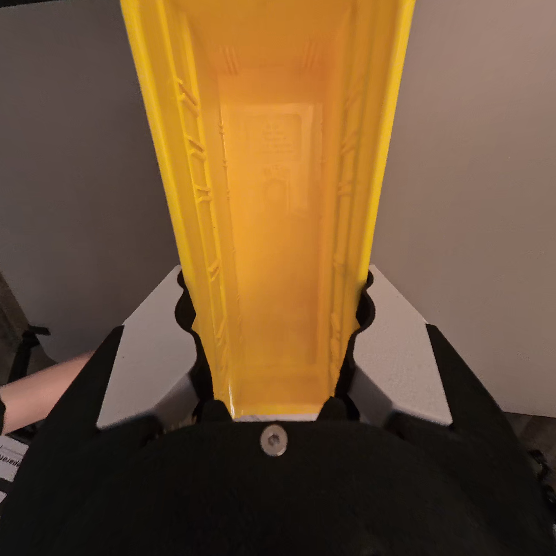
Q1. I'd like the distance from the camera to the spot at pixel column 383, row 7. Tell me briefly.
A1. Depth: 9.5 cm.

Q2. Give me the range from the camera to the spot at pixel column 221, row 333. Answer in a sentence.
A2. That's 17.5 cm.

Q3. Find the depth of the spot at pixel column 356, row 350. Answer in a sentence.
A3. The camera is 7.5 cm from the spot at pixel column 356, row 350.

